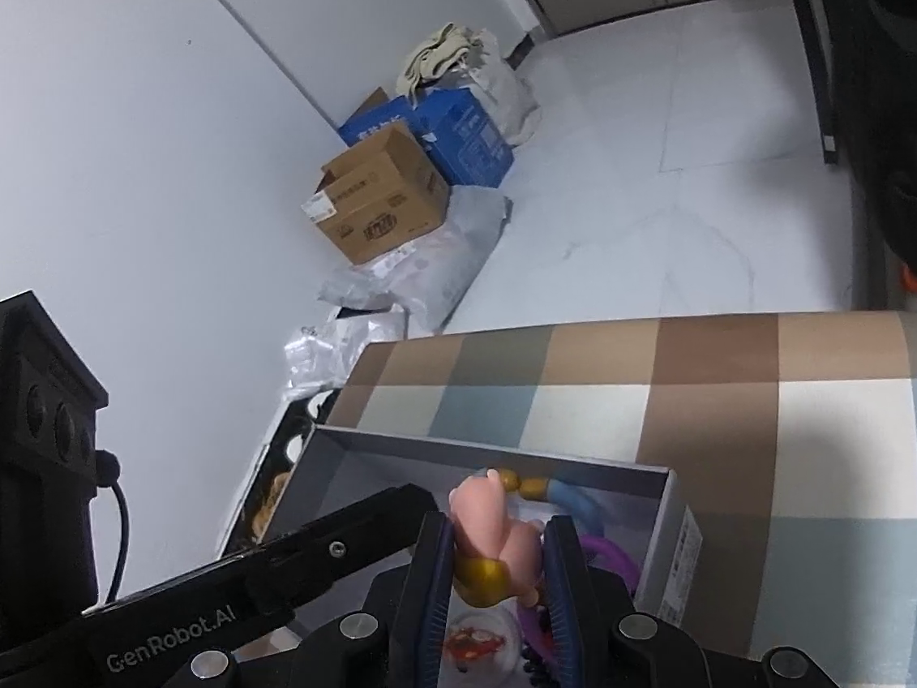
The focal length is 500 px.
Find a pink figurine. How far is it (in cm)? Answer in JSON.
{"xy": [497, 548], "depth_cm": 11.3}
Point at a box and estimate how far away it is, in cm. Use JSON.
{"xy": [380, 193], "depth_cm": 98.1}
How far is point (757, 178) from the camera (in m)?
0.84
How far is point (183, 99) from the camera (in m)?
0.78
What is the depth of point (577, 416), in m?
0.25
